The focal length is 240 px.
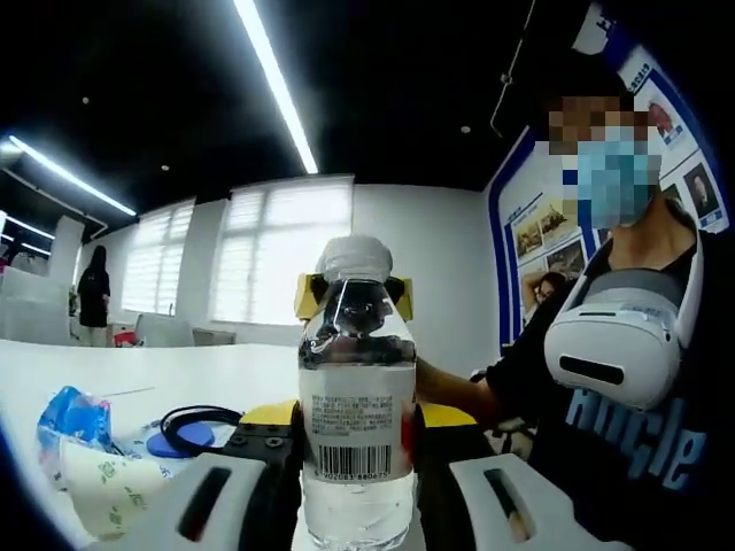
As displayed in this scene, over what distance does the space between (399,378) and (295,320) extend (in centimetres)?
239.0

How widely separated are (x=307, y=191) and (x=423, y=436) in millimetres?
2899

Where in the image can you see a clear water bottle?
(357, 402)

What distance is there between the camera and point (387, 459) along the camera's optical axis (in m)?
0.08

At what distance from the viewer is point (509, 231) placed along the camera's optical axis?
6.405ft

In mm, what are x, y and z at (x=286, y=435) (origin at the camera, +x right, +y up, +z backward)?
(-29, -53, -75)

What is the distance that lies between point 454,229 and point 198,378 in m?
2.52

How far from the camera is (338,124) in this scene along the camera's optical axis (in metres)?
1.97

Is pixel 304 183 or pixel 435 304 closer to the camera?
pixel 435 304

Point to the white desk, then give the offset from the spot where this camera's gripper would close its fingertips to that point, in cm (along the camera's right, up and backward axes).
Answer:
[172, 373], offset (-53.6, -17.8, -36.8)

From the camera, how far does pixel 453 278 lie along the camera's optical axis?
7.602ft

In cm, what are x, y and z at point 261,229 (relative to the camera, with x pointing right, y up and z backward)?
(-120.1, 71.8, -255.1)

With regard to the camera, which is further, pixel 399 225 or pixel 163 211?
pixel 163 211

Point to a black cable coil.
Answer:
(190, 419)

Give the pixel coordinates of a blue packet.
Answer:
(71, 413)

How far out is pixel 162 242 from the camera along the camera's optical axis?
8.550 feet

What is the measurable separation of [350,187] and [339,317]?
276.4cm

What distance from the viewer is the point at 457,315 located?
2251 mm

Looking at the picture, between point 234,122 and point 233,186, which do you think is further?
point 233,186

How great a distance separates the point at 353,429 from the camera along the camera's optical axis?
0.08 m

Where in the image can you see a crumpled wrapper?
(109, 494)

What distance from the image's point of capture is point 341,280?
105 millimetres
